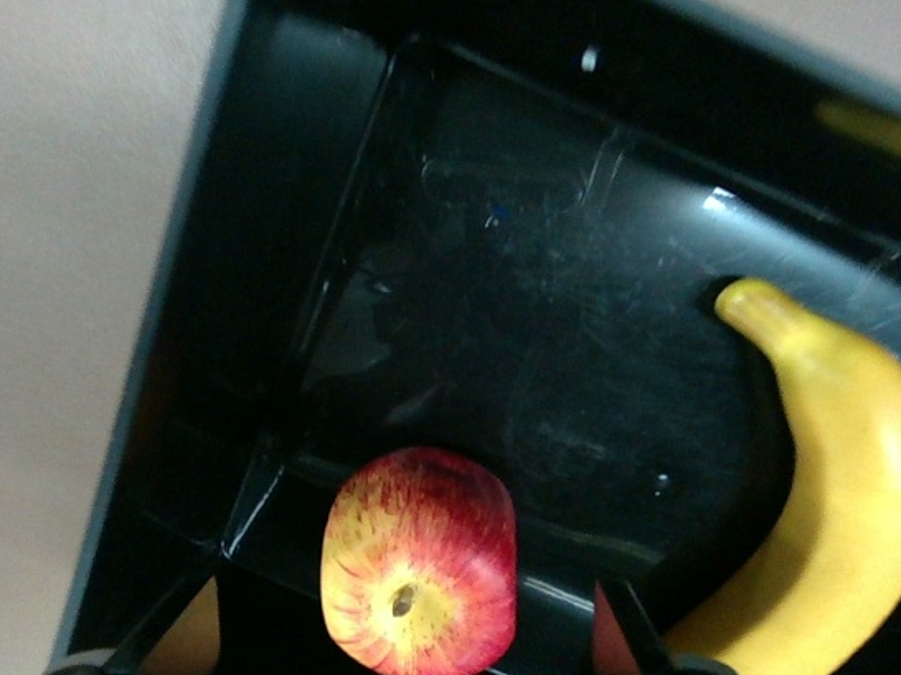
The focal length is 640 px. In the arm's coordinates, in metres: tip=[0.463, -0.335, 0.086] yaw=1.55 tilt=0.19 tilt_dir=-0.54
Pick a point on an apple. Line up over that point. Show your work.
Apple: at (419, 538)
Where the gripper would land: (418, 565)
Error right in the picture ≈ 0.000 m
Error up in the picture ≈ 0.007 m
Picture right, in the arm's axes = (cos(yaw), sin(yaw)) = (cos(1.55), sin(1.55)) = (0.021, 1.000)
Picture up, in the arm's axes = (-sin(yaw), cos(yaw)) = (-1.000, 0.021)
Move = error right × picture right + error up × picture up = 0.000 × (0.021, 1.000) + 0.007 × (-1.000, 0.021) = (-0.007, 0.000) m
Target = tip + move = (0.463, -0.335) + (-0.007, 0.000) = (0.456, -0.335) m
Length of the move = √((-0.007)² + 0.000²) = 0.007 m
Lined up to begin with (within 0.02 m)? 0.007 < 0.02, so yes
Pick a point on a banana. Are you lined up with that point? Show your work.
Banana: at (842, 555)
Where the gripper would land: (418, 565)
Error right in the picture ≈ 0.132 m
Error up in the picture ≈ -0.007 m
Picture right, in the arm's axes = (cos(yaw), sin(yaw)) = (cos(1.55), sin(1.55)) = (0.021, 1.000)
Picture up, in the arm's axes = (-sin(yaw), cos(yaw)) = (-1.000, 0.021)
Move = error right × picture right + error up × picture up = 0.132 × (0.021, 1.000) + (-0.007) × (-1.000, 0.021) = (0.010, 0.132) m
Target = tip + move = (0.463, -0.335) + (0.010, 0.132) = (0.473, -0.203) m
Length of the move = √(0.010² + 0.132²) = 0.132 m
Lined up (within 0.02 m)? 0.132 ≥ 0.02, so no
